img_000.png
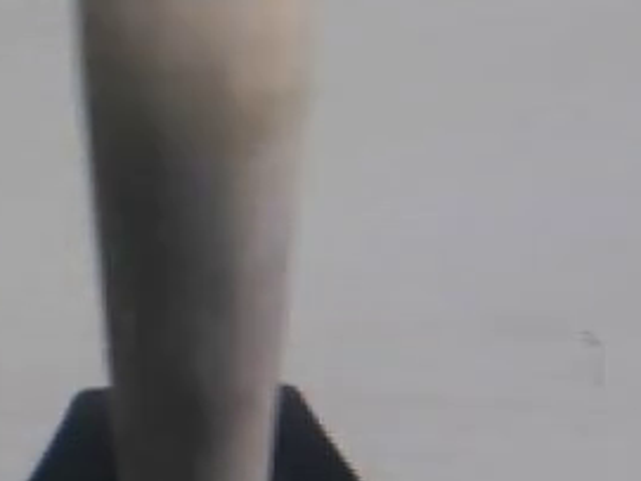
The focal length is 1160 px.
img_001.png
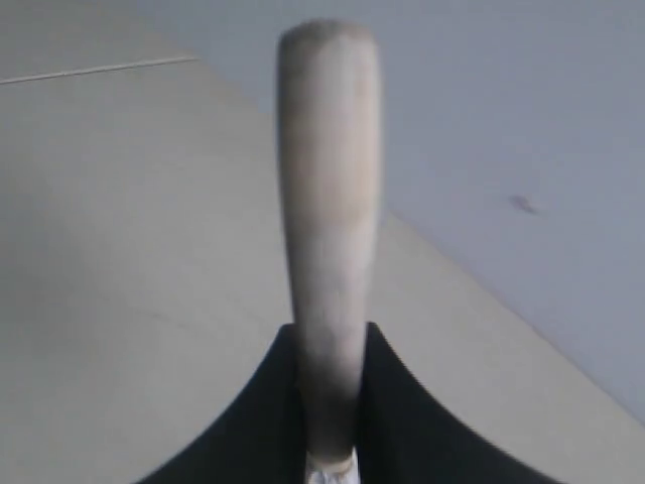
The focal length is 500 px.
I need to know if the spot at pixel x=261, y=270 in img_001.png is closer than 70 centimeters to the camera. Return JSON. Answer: {"estimate": true}
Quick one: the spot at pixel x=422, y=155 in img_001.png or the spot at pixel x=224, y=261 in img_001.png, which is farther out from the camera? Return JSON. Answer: {"estimate": "spot at pixel x=422, y=155 in img_001.png"}
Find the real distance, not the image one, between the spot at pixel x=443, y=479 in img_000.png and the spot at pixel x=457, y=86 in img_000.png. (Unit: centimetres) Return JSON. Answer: {"estimate_cm": 11.6}
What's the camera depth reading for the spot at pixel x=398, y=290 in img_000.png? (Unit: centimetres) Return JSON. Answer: {"estimate_cm": 29.1}
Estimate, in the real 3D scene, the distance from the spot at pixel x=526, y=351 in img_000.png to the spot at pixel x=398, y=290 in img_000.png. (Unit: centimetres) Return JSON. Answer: {"estimate_cm": 3.4}
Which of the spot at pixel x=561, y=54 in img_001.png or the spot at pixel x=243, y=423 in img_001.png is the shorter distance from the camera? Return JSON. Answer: {"estimate": "spot at pixel x=243, y=423 in img_001.png"}
